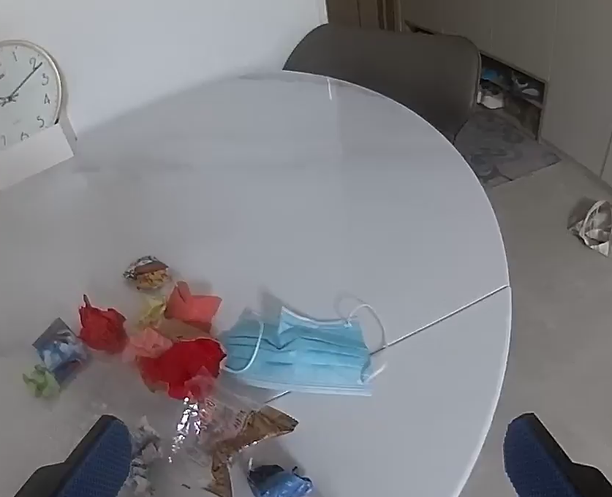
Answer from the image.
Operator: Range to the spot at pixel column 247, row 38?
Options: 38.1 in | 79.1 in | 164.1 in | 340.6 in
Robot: 38.1 in
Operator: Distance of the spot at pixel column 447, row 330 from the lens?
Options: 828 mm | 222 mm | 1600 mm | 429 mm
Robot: 429 mm
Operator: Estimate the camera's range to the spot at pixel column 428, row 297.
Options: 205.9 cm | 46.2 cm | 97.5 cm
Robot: 46.2 cm
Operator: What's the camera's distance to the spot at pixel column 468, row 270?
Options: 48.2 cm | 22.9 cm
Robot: 48.2 cm
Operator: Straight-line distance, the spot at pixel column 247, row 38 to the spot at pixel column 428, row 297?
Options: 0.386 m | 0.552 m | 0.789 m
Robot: 0.789 m
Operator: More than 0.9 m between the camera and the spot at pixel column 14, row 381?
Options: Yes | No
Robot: No
